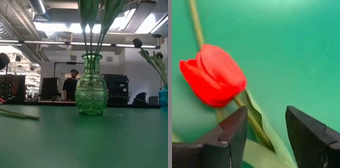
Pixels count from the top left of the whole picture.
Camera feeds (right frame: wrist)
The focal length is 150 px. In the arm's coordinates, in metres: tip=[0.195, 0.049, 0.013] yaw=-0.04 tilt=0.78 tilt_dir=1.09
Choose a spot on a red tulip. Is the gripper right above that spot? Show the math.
Red tulip: at (214, 74)
Where the gripper would land: (250, 116)
Gap right in the image ~ -0.035 m
Gap up in the image ~ 0.028 m
Image right, in the arm's axes = (cos(yaw), sin(yaw)) = (cos(-0.04), sin(-0.04)) = (0.999, -0.040)
Image up, in the arm's axes = (-sin(yaw), cos(yaw)) = (0.040, 0.999)
Move = gap right * image right + gap up * image up = -0.035 * (0.999, -0.040) + 0.028 * (0.040, 0.999) = (-0.034, 0.029) m
Target = tip + move = (0.195, 0.049) + (-0.034, 0.029) = (0.161, 0.078) m
Length of the move = sqrt((-0.034)**2 + 0.029**2) = 0.045 m
Lined up (within 0.02 m)? 0.045 >= 0.02, so no
